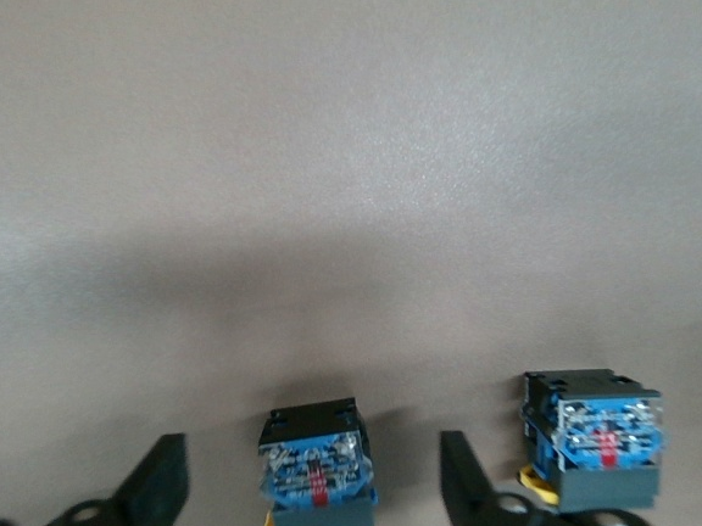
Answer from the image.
Input: What is the Euclidean distance between pixel <614, 177> and the blue-based button block at pixel <318, 471>? (Unit: centimetres) Round it. Leave out the unit.
Output: 14
Input: What is the Euclidean distance between pixel <29, 182> and pixel <207, 328>? (Unit: centimetres) Round it. Leave out the unit.
Output: 8
Input: What is the Euclidean distance between pixel <506, 365> and pixel <592, 168>? (Unit: centimetres) Round it. Leave out the unit.
Output: 8
Input: What is the Euclidean distance between pixel <667, 406> and pixel <57, 412>? (Unit: centimetres) Round it. Leave out the unit.
Output: 23
Input: Would the blue-based button block at pixel <318, 471> be more than 20 centimeters from the camera in this shot?
Output: No
